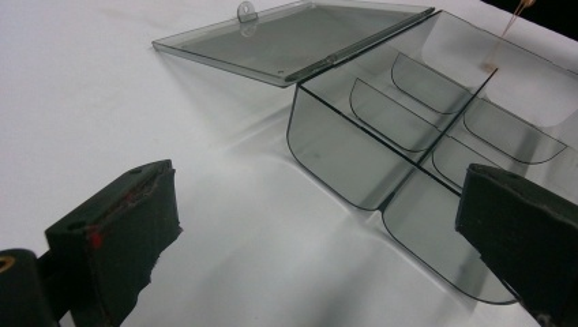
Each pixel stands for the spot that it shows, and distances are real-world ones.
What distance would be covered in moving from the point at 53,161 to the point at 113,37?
113mm

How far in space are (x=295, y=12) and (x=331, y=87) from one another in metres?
0.164

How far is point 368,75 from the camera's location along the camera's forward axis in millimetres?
193

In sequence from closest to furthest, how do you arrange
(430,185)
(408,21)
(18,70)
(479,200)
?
(479,200) → (430,185) → (18,70) → (408,21)

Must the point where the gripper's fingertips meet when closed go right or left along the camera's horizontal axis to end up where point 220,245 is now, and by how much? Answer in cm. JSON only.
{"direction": "left", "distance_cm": 3.9}

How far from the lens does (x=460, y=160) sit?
7.17 inches

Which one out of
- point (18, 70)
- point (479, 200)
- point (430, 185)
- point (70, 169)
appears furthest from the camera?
point (18, 70)

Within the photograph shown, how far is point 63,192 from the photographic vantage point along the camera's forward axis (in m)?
0.126

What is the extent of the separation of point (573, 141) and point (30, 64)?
33.8 centimetres

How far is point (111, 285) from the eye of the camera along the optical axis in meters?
0.060

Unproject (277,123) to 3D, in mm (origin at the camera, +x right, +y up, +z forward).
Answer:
(-6, 24, 178)

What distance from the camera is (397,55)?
20.8cm

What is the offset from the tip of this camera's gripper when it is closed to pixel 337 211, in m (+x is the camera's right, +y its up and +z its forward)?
(0.013, -0.017, 0.031)

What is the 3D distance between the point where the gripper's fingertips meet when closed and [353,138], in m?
0.026

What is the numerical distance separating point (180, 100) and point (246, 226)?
3.62 inches

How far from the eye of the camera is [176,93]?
0.588 ft

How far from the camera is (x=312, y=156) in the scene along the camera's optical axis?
149 millimetres

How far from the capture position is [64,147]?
0.140 m

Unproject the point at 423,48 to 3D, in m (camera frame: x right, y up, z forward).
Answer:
(0.116, 0.098, 0.252)

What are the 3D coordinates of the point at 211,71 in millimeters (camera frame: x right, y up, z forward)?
(-51, 62, 200)

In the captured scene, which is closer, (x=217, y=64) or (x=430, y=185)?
(x=430, y=185)

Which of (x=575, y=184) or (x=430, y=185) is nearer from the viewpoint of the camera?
(x=430, y=185)

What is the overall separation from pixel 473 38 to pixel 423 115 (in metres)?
0.080

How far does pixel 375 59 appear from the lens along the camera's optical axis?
0.595ft

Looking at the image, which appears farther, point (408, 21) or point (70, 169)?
point (408, 21)

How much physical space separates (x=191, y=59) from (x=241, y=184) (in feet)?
0.362

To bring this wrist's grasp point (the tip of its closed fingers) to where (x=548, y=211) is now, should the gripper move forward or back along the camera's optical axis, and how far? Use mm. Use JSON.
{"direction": "back", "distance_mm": 50}
